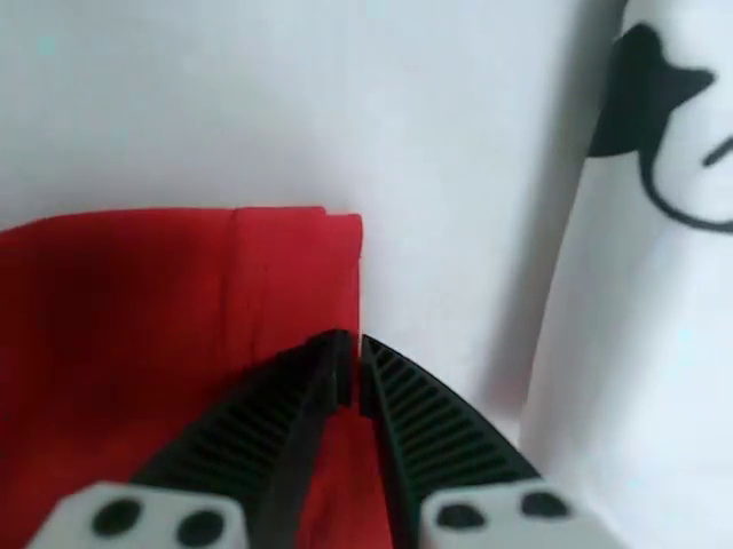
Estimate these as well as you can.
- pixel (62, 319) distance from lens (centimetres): 11
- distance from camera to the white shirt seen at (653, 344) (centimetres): 10
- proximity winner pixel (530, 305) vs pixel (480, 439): pixel (480, 439)
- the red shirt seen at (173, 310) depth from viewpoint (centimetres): 11
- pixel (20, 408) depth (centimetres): 12
